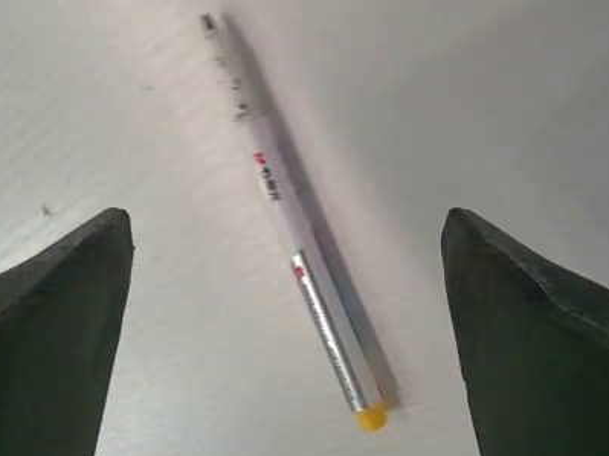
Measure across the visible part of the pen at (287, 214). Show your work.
Real size ≈ 13.8 cm
Edges: (207, 14), (375, 429)
Size in the image = √((375 − 207)² + (429 − 14)²) = 448 px
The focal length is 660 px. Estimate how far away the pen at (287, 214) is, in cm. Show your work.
Distance from the camera = focal length × real size ÷ size in the image = 660 × 13.8 ÷ 448 = 20.3 cm
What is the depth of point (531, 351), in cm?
9.6
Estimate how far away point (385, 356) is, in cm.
20.1
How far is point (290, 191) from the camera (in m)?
0.201
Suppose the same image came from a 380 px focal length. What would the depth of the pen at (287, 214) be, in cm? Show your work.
Distance from the camera = focal length × real size ÷ size in the image = 380 × 13.8 ÷ 448 = 11.7 cm
